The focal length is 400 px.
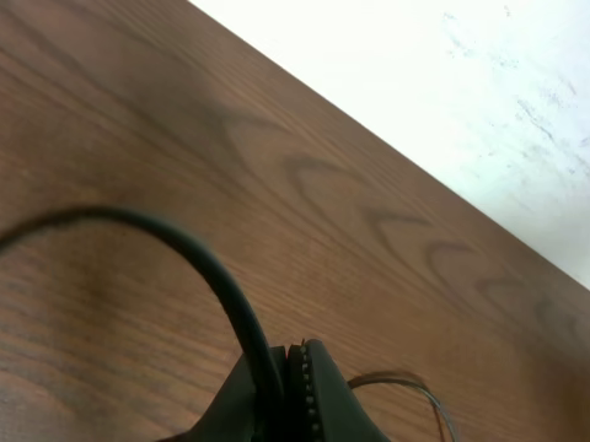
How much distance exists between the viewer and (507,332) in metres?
0.530

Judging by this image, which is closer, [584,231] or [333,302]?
[333,302]

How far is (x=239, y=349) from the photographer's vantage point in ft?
1.057

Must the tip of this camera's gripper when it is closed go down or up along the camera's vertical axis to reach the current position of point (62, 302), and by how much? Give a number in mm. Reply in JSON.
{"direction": "down", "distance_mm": 21}

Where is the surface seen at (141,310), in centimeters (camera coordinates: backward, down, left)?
(-28.8, 6.5, 11.2)

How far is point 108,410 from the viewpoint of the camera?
26.2 cm

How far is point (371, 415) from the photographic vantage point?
1.246ft

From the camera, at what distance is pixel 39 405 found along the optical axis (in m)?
0.243

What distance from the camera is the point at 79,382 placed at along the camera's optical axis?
257 mm

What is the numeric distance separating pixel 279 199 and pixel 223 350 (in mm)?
144

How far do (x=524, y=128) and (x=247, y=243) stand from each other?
30.5 centimetres

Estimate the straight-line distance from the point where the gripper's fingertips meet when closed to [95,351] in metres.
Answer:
0.223

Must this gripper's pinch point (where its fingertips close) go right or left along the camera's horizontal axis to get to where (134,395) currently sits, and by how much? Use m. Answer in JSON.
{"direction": "left", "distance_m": 0.108}

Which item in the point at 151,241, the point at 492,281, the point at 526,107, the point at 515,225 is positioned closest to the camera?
the point at 151,241

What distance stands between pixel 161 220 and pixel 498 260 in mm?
462

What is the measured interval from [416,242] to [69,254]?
0.358m

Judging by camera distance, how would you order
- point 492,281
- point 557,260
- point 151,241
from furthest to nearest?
point 557,260, point 492,281, point 151,241

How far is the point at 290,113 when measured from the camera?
0.409 m

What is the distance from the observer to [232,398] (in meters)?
0.066

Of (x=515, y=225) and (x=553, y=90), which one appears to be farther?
(x=515, y=225)

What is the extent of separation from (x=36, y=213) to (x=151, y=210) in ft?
0.255

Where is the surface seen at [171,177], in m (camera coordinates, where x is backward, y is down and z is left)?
(-0.323, -0.036, 0.101)

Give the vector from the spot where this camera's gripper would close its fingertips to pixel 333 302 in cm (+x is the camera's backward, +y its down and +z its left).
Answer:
(-29.0, 4.5, -4.0)

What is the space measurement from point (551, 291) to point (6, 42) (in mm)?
730

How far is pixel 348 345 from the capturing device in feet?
1.259

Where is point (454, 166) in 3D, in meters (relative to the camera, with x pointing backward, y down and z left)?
(-0.492, -0.067, -0.194)

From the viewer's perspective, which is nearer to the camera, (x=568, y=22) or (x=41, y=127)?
(x=41, y=127)
